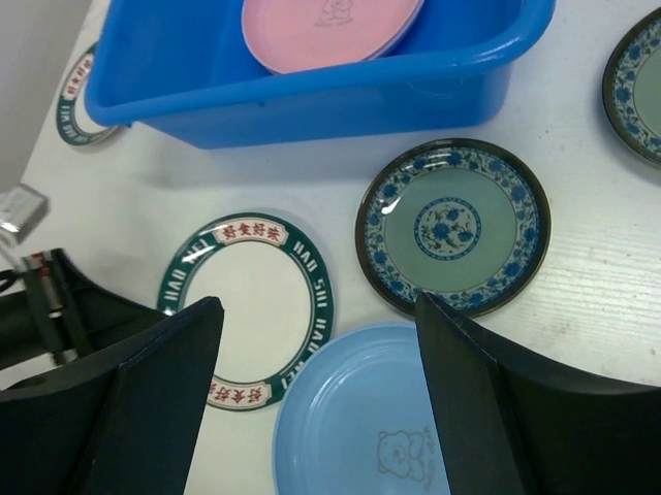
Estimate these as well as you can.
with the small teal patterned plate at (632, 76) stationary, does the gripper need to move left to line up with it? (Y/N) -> N
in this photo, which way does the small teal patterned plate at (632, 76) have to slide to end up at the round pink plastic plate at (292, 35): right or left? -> Left
